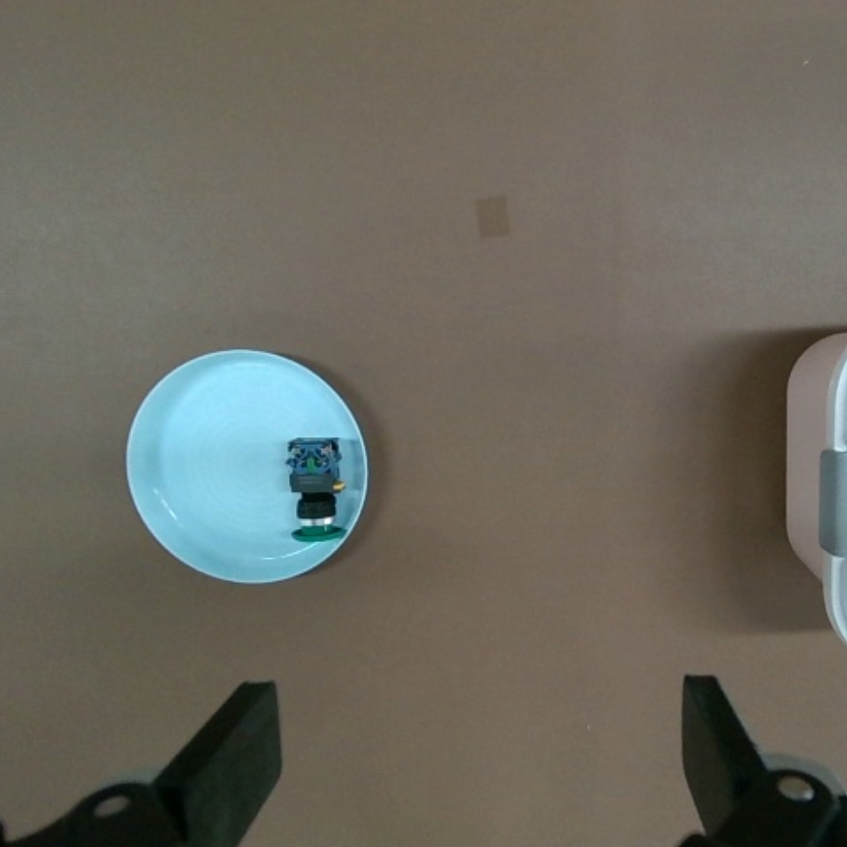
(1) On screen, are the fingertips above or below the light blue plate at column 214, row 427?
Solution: below
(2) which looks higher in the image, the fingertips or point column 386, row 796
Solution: the fingertips
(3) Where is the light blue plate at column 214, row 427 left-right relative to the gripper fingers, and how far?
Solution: 24 cm left
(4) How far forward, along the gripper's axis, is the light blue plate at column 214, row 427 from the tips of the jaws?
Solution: ~37 cm
